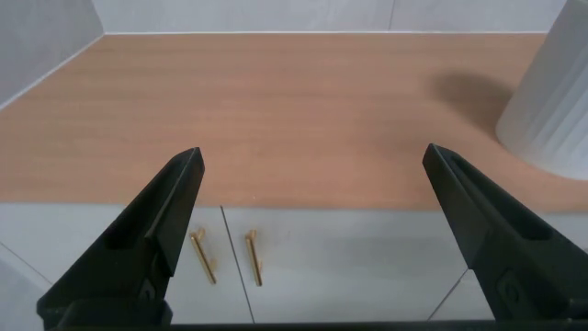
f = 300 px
1. Compute the norm of the vector from the holder at <551, 101> to point <478, 104>. Answer in meters. Digits only.
0.171
2. What is the depth separation between the holder at <551, 101> and point <363, 261>, the farther of the two (meters)? Digits only.
0.130
3. Please report the distance between the lens and point <226, 177>. Answer in meters. Digits only.
0.405
4. Estimate the distance between the camera and point <86, 183>. Answer in meters. Digits only.
0.404
5. Not the pixel distance, the real one: how far is point <251, 317> from point <19, 18> (meters)? Digits only.
0.812
6. Which is further off, point <19, 18> or point <57, 167>?
point <19, 18>
7. Quick one: point <251, 317> or point <478, 104>, which is farther out from the camera?
point <251, 317>
